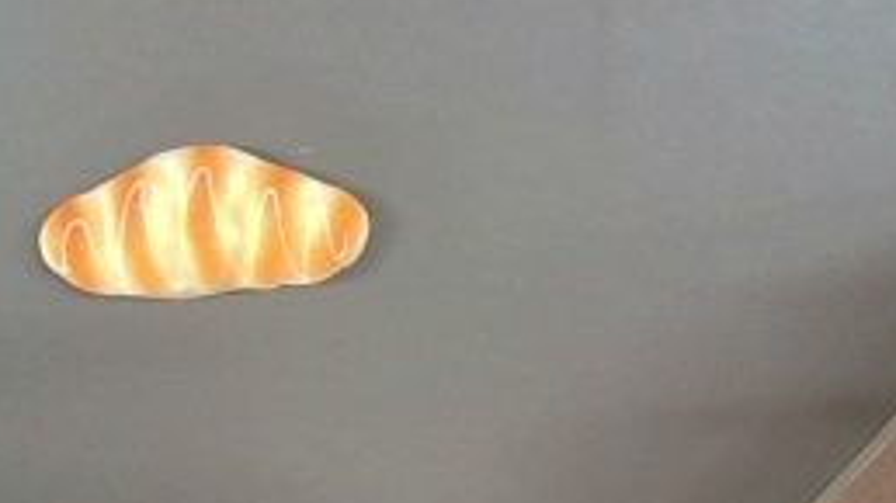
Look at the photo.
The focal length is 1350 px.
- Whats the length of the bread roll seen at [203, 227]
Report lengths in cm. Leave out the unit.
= 13.2
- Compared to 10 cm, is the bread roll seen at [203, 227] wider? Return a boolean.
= false
